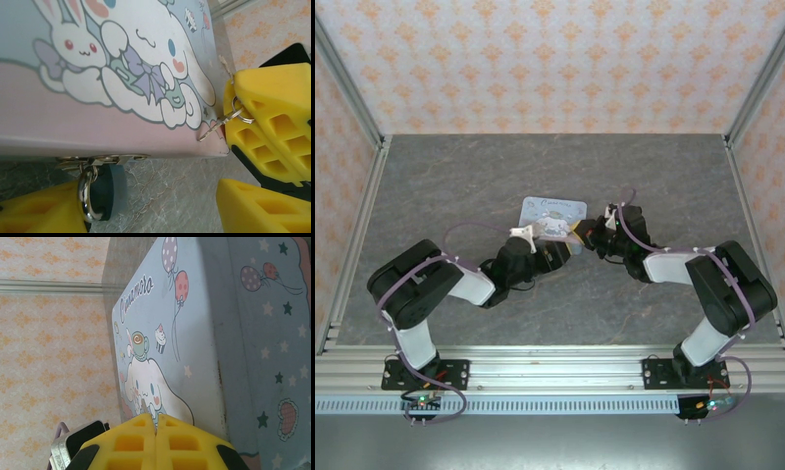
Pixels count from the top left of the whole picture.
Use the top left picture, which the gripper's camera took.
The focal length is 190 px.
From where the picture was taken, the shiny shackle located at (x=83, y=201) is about 7.3 cm away.
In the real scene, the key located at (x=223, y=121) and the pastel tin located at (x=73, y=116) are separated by 7.7 cm, point to point.
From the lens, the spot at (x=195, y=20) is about 11.4 cm away.
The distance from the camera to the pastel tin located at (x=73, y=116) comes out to 3.9 cm.
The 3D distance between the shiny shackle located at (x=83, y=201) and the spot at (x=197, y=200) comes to 17.9 cm.
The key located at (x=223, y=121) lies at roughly 9.5 cm from the camera.
